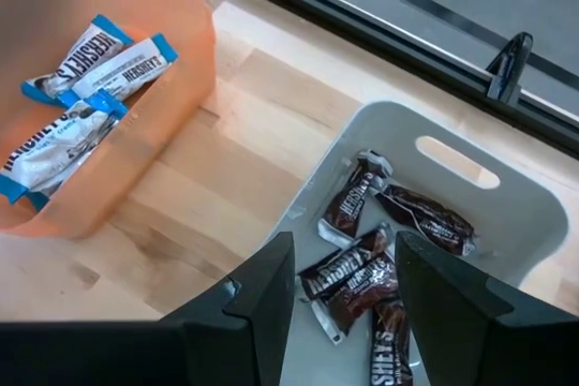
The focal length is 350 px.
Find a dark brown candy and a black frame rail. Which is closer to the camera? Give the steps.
Dark brown candy: at (414, 209), depth: about 24.7 cm
Black frame rail: at (535, 118), depth: about 28.6 cm
Compare the depths: 24.7 < 28.6
Answer: dark brown candy
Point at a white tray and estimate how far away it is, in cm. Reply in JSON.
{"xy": [514, 212], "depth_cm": 21.7}
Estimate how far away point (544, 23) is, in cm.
151.2
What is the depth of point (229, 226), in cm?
25.5
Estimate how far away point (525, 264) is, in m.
0.209
